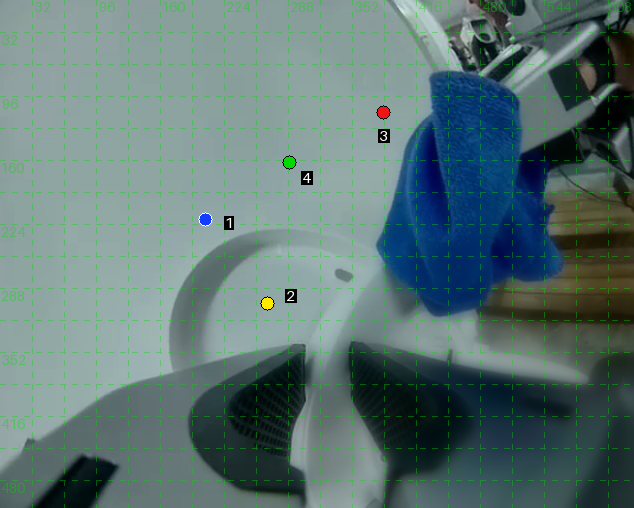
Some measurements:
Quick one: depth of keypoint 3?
About 602 millimeters from the camera.

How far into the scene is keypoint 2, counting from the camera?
I'd say 280 millimeters.

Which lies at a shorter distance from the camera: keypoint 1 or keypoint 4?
Keypoint 1.

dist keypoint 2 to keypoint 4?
About 278 millimeters, straight-line.

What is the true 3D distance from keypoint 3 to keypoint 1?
Roughly 697 millimeters.

